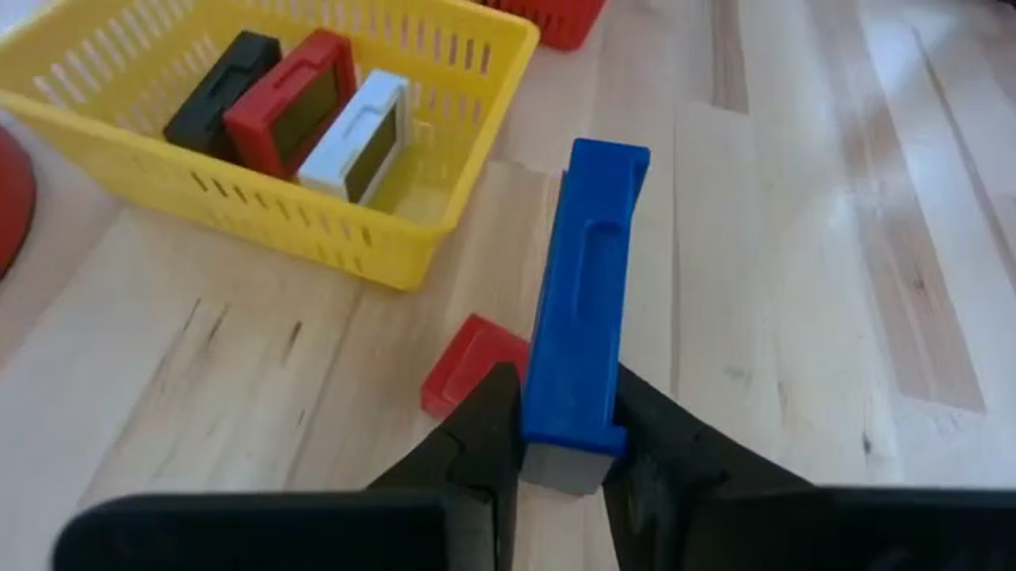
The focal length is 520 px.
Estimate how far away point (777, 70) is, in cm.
31.0
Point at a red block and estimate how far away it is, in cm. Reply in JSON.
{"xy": [280, 118], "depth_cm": 18.9}
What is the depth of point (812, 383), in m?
0.202
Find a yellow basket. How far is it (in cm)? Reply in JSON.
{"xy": [107, 62], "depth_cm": 18.6}
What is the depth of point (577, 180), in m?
0.097
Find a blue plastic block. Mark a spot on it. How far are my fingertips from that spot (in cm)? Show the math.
Where the fingertips would meet: pixel (559, 380), depth ≈ 11.0 cm
Blue plastic block: pixel (569, 390), depth ≈ 7.7 cm
Forward = object depth − fingertip depth = 7.7 − 11.0 = -3.3 cm
Right of the fingertips ≈ -0.1 cm
Down from the fingertips ≈ -0.4 cm
Distance = √(forward² + right² + down²) = √((-3.3)² + (-0.1)² + (-0.4)²) = 3.3 cm
